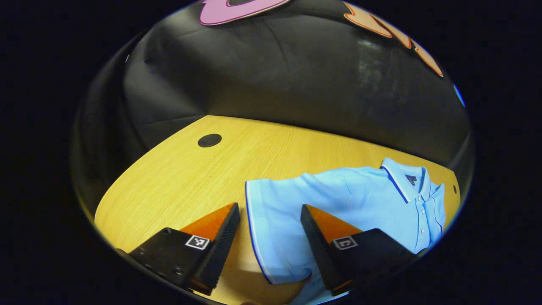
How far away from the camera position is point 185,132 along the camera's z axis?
27.0cm

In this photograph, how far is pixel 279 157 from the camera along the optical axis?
0.200 meters

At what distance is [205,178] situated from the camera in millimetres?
161

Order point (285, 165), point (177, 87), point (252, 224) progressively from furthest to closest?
1. point (177, 87)
2. point (285, 165)
3. point (252, 224)

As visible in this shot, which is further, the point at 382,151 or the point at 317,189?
the point at 382,151

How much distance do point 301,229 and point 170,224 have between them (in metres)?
0.142

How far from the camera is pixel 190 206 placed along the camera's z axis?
0.407 ft

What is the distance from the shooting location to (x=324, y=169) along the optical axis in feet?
0.587

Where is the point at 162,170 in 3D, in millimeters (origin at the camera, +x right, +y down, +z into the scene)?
(-178, 28, 168)

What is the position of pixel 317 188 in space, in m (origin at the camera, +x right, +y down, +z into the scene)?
(0.057, 0.047, 0.155)

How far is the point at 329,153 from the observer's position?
0.687 feet

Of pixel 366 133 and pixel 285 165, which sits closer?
pixel 285 165

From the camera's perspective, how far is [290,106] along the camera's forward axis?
0.266 m

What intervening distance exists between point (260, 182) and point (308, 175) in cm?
6.2

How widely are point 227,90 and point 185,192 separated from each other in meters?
0.262

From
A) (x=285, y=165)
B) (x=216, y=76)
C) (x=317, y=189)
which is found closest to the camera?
(x=317, y=189)

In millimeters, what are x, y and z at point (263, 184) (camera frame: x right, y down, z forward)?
(-9, 40, 156)

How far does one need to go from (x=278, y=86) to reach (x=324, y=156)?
0.177 m

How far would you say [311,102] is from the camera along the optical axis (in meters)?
0.244

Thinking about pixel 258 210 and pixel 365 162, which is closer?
pixel 258 210

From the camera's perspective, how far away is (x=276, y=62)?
19.9 cm

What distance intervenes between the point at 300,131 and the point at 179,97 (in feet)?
1.200

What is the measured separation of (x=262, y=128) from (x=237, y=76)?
14.8 centimetres
